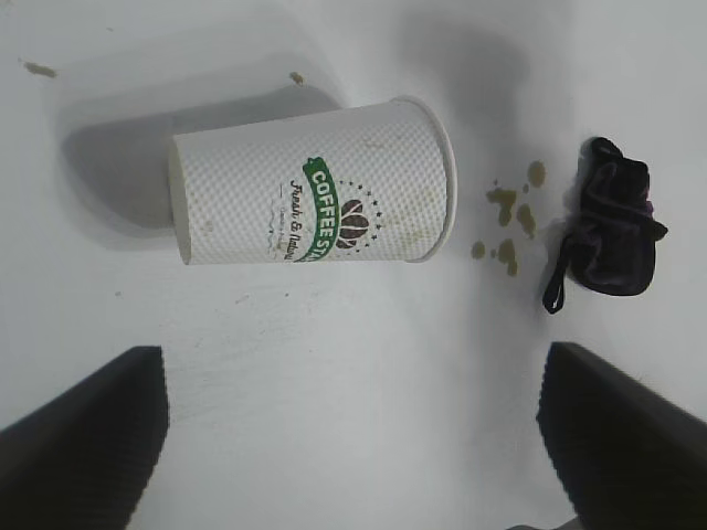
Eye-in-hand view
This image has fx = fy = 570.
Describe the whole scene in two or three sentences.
A white textured paper cup with a green coffee logo lies on its side on a white surface. To its right are several brownish stains and a small, shiny black bundle. Two dark, blurry gripper fingers reach in from the lower corners.
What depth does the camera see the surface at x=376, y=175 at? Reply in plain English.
From the viewpoint of this photo, the surface at x=376, y=175 is 24 centimeters away.
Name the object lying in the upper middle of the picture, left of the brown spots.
A paper coffee cup
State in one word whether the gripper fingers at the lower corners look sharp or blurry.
Blurry
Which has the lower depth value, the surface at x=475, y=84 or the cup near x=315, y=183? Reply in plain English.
Comparing how far the surface at x=475, y=84 and the cup near x=315, y=183 are from the camera, the nearer is the cup near x=315, y=183.
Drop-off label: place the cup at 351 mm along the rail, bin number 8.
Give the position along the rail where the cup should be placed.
351 mm
